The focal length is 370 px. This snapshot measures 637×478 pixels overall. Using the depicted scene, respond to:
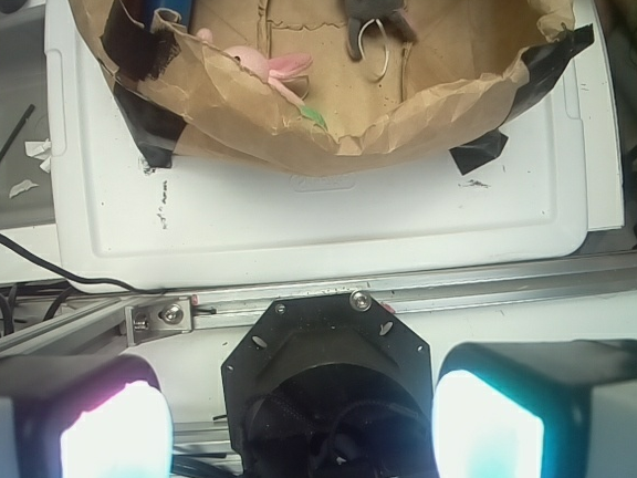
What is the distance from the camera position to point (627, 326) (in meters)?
0.33

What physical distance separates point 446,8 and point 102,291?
0.36 metres

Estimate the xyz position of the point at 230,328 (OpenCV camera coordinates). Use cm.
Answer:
(-7.7, 7.9, 31.6)

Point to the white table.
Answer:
(319, 210)

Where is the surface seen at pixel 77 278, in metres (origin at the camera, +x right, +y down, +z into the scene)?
(-0.216, 0.035, 0.306)

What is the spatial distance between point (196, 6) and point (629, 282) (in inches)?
17.40

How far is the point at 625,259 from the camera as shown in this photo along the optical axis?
32.7 centimetres

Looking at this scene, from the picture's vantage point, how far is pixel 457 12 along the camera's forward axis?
265mm

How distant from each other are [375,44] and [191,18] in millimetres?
143

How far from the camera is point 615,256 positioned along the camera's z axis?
32.7cm

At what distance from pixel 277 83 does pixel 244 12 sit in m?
0.08

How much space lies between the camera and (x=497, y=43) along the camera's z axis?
25.2cm

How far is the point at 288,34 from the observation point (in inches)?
10.94

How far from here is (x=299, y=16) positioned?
278mm

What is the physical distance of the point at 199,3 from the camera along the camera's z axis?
0.27m
